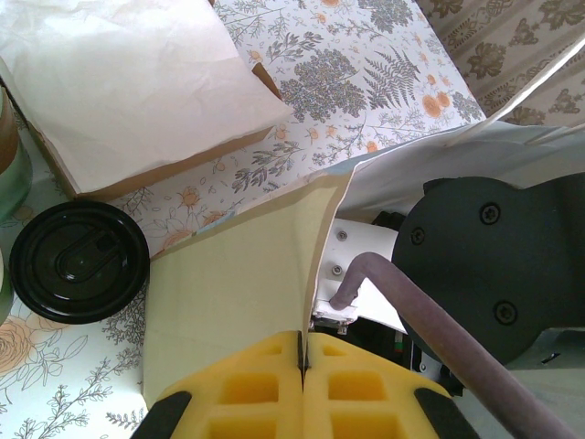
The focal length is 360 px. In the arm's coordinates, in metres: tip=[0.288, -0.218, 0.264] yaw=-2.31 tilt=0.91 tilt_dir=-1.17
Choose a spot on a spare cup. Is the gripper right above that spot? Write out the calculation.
Spare cup: pixel (79, 262)
Going straight down, the gripper lands at: (161, 351)
Error right in the image ≈ -0.071 m
Error up in the image ≈ 0.065 m
Image right, in the arm's axes = (cos(yaw), sin(yaw)) = (cos(-2.31), sin(-2.31)) = (-0.674, -0.739)
Image up, in the arm's axes = (-sin(yaw), cos(yaw)) = (0.739, -0.674)
Move = error right · image right + error up · image up = -0.071 · (-0.674, -0.739) + 0.065 · (0.739, -0.674) = (0.096, 0.009) m
Target = tip + move = (0.288, -0.218) + (0.096, 0.009) = (0.384, -0.209) m
Distance to move = √(0.096² + 0.009²) = 0.096 m
Lined up (within 0.02 m)? 0.096 ≥ 0.02, so no
